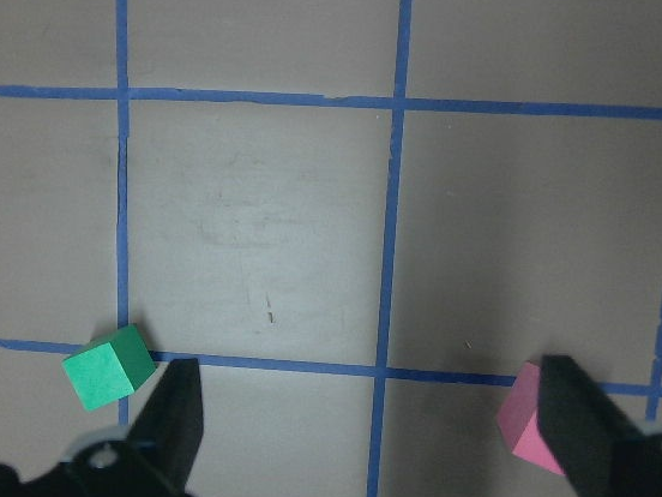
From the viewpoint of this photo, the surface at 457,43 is 0.46 metres away.
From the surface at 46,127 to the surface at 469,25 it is 0.37 metres.
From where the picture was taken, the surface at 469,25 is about 0.45 metres away.
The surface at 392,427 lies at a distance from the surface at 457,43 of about 0.34 metres.
